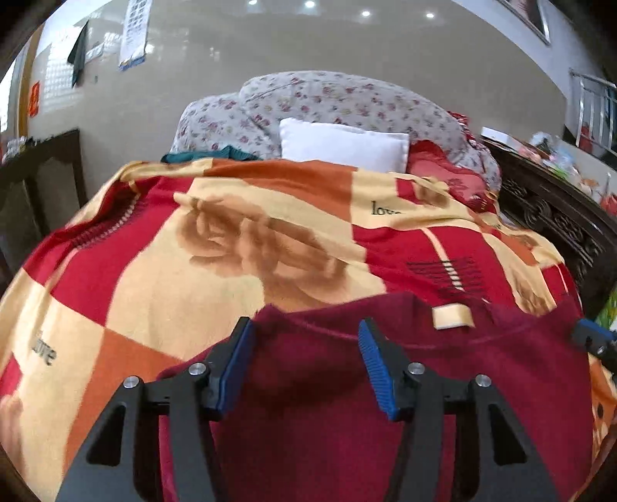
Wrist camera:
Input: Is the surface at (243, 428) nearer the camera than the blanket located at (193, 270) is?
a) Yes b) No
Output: a)
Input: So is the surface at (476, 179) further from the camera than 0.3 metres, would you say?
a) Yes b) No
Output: a)
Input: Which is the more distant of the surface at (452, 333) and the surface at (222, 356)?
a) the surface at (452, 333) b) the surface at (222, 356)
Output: a)
